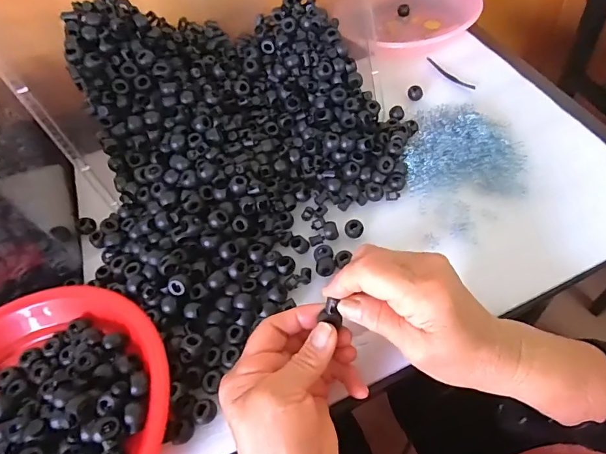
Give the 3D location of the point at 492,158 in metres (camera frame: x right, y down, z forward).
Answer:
(0.190, -0.068, 0.392)

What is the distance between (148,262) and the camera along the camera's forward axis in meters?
0.385

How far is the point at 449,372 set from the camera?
254 mm

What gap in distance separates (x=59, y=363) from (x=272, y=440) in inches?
8.54

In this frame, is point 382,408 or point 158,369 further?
point 382,408

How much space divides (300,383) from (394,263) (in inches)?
3.85

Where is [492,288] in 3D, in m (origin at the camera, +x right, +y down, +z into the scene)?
(0.165, 0.053, 0.341)

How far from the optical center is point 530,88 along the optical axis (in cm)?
43.5

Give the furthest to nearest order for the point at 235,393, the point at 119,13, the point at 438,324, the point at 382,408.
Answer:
the point at 382,408 > the point at 119,13 > the point at 235,393 > the point at 438,324

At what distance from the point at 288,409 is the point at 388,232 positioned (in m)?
0.187

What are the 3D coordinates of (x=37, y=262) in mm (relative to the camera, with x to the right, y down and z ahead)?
(-244, 34, 438)

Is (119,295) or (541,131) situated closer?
(119,295)

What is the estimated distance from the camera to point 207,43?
484 millimetres

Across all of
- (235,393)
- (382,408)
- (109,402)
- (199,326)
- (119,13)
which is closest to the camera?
(235,393)

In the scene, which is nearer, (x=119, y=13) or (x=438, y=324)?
(x=438, y=324)

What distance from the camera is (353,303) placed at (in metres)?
0.284

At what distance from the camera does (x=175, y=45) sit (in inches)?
18.47

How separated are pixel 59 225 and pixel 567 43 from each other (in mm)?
863

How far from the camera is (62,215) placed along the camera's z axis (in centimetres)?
47.2

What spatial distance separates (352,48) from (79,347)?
1.351 feet

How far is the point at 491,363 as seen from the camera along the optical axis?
248 millimetres

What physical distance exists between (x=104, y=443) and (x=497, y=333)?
0.283m

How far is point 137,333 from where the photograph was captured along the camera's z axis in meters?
0.360
